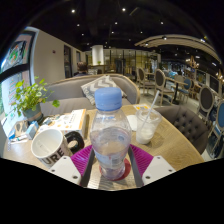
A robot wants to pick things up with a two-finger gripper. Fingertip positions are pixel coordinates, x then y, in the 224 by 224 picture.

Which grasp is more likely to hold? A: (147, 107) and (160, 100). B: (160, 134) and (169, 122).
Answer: A

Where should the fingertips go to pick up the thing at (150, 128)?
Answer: [[152, 102], [160, 104]]

